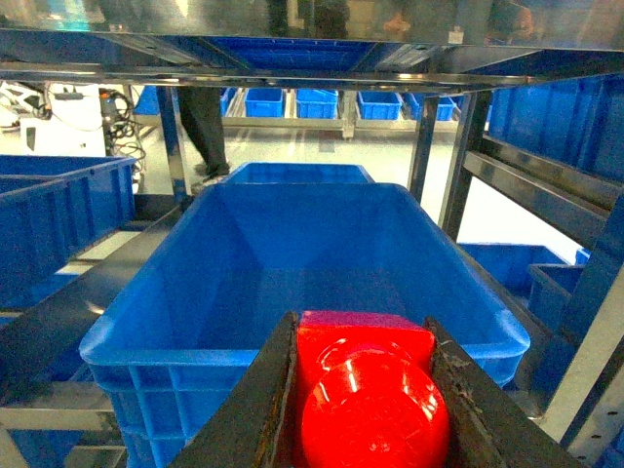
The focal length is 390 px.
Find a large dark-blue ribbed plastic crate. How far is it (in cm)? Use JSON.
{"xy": [292, 264], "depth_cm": 72.0}
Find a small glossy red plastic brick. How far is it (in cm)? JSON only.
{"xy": [370, 410], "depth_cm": 6.8}
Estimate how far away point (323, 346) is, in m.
0.083
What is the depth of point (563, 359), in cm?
41.9
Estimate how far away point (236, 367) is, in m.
0.257
